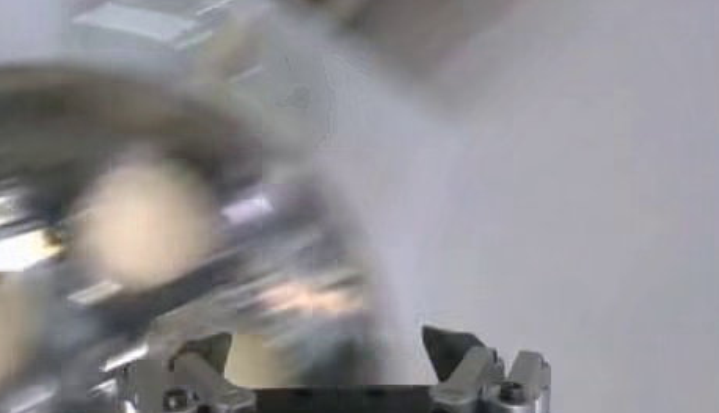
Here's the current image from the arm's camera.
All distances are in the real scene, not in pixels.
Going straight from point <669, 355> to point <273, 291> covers 15.1 inches.
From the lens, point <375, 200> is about 25.9 inches away.
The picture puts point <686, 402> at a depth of 18.7 inches.
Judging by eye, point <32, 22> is 19.4 inches from the camera.
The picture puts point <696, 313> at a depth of 19.8 inches.
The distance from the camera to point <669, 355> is 19.5 inches.
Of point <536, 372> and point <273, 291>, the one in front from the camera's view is point <536, 372>.
